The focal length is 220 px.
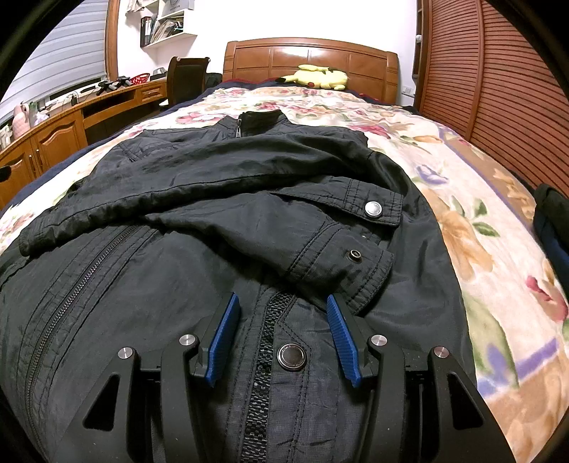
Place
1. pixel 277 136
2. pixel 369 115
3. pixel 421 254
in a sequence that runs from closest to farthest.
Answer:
pixel 421 254
pixel 277 136
pixel 369 115

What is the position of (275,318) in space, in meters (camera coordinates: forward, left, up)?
(0.110, 0.005, -0.040)

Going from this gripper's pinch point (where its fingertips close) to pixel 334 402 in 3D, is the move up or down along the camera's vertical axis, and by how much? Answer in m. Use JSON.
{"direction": "down", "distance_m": 0.035}

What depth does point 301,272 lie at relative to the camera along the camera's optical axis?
0.121 meters

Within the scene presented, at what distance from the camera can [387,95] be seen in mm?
1358

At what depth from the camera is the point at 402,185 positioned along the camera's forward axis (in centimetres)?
18.6

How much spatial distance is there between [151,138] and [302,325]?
447 millimetres

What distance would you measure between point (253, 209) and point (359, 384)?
0.414ft

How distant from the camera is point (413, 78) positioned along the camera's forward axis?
1.249 m

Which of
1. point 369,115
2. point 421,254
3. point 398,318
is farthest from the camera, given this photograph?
point 369,115

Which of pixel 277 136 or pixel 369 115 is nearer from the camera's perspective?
pixel 277 136

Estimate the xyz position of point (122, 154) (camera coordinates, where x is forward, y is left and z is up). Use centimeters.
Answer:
(31.2, 30.7, 16.4)

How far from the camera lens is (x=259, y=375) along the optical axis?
8.6 centimetres

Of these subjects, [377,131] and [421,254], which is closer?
[421,254]

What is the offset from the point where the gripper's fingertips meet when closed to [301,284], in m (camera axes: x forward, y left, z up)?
(-0.007, -0.008, 0.013)

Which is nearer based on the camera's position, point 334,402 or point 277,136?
point 334,402

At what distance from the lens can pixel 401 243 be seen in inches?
5.99

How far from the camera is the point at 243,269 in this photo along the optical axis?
0.444 ft

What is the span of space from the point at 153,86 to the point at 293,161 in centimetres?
187.6

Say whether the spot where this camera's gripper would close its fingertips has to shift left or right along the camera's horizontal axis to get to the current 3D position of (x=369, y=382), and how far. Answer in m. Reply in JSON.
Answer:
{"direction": "right", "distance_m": 0.027}

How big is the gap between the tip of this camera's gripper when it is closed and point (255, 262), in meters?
0.032

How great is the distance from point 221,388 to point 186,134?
1.537 ft

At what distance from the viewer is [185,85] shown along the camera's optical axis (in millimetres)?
1084

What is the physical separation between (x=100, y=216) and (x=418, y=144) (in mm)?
658

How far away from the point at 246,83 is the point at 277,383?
1.809 metres

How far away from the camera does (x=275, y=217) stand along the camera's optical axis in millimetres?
150

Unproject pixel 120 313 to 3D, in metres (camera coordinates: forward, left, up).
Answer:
(0.095, 0.093, -0.041)
